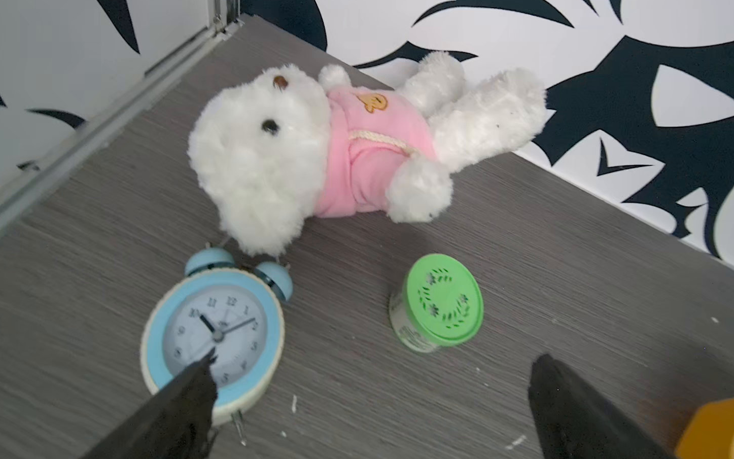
closer to camera (the point at x=146, y=339 vs the green jar at x=440, y=312): point at x=146, y=339
the teddy at x=295, y=148 range from camera (cm): 24.6
real distance the point at x=492, y=32 to the green jar at x=440, y=312 (cm): 33.3
proximity winner the blue clock at x=215, y=333 vs the point at x=492, y=32: blue clock at x=215, y=333
the point at x=128, y=106 ↔ the point at x=146, y=339 distance (cm): 27.8
more remote of the point at x=720, y=350 and the point at x=344, y=315: point at x=720, y=350
the point at x=650, y=345 depth estimate (cm): 39.9
